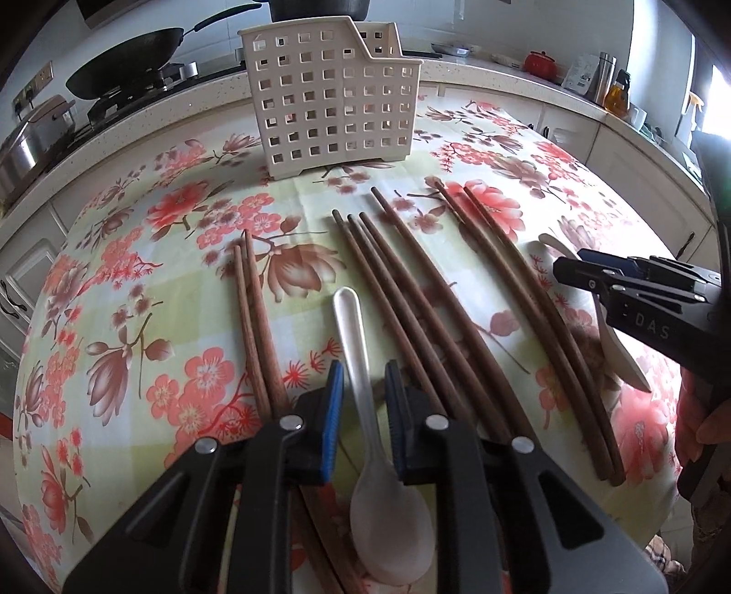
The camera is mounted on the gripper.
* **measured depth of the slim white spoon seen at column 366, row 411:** 4.8 in
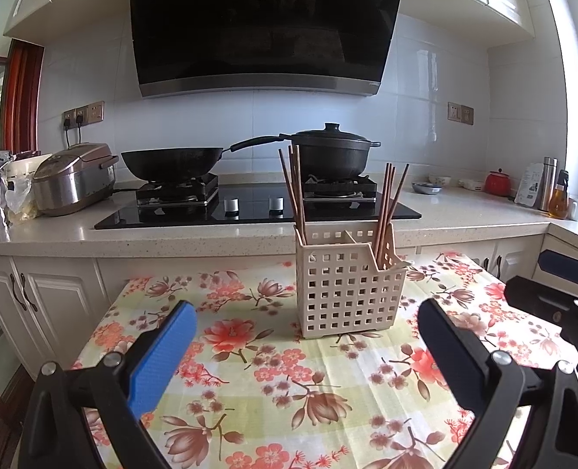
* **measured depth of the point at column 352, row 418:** 9.2 in
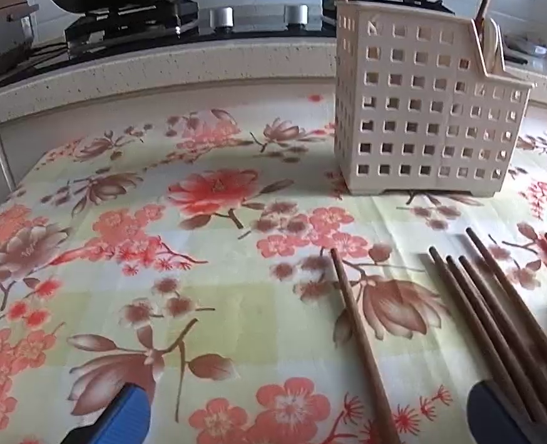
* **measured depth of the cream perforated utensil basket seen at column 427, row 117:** 10.3 in
